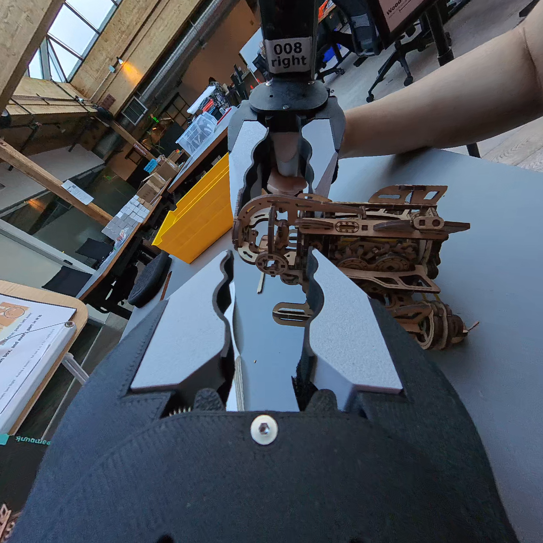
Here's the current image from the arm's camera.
[INFO] the grey table at (499, 293) z-depth: 0.155 metres
[INFO] farther from viewpoint the laser-cut wooden model at (352, 243) vs the thin wooden stick at (260, 282): The thin wooden stick
[INFO] the yellow bin at (200, 223) distance to camera: 0.537 metres
[INFO] the point at (38, 199) camera depth: 4.887 metres
[INFO] spatial distance the laser-cut wooden model at (352, 243) to the thin wooden stick at (260, 282): 0.212 metres
[INFO] the point at (270, 158)-the point at (59, 482) closer to camera: The point at (59, 482)
